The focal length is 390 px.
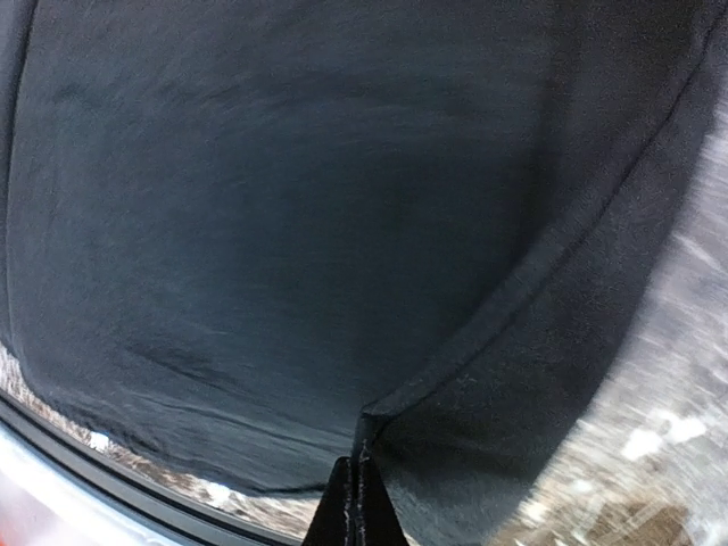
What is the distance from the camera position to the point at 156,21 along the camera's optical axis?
0.412 feet

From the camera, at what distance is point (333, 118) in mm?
122

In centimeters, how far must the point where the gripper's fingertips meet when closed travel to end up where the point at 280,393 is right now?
6.3

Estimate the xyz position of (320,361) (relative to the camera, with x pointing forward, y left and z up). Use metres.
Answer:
(0.143, 0.013, -0.033)

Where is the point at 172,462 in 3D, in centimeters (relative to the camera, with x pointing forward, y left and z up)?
(17.2, 9.5, -9.8)

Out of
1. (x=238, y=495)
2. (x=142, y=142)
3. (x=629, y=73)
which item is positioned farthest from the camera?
(x=238, y=495)

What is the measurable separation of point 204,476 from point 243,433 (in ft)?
0.137

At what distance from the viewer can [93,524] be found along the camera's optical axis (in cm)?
22.2

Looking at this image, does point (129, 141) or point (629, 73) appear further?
point (129, 141)

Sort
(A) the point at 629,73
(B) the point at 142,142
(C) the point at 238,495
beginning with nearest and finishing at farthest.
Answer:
1. (A) the point at 629,73
2. (B) the point at 142,142
3. (C) the point at 238,495

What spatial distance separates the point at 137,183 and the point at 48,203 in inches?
2.83

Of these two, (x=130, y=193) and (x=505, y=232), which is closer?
(x=505, y=232)

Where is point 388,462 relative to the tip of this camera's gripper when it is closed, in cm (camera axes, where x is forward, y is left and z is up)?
(5.3, -1.4, -2.5)

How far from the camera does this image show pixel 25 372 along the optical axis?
18.5cm

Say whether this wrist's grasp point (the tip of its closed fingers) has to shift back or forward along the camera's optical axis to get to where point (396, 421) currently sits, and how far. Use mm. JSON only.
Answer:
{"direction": "forward", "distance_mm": 49}

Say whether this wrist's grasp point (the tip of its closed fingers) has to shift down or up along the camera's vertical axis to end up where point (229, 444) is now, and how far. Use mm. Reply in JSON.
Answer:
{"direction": "down", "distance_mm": 26}

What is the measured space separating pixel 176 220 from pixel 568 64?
0.156m

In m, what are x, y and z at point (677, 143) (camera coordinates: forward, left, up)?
(0.103, -0.119, 0.048)

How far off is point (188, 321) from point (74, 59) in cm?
14.5

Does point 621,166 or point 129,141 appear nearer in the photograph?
point 621,166

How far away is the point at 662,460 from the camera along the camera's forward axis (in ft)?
0.422

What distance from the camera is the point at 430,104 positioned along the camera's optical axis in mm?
115

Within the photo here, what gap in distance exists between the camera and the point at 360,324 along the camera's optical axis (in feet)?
0.450

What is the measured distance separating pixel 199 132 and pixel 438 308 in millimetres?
109

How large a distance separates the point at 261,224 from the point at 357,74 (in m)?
0.062

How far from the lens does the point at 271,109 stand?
4.94 inches

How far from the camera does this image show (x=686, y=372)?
11.9 cm
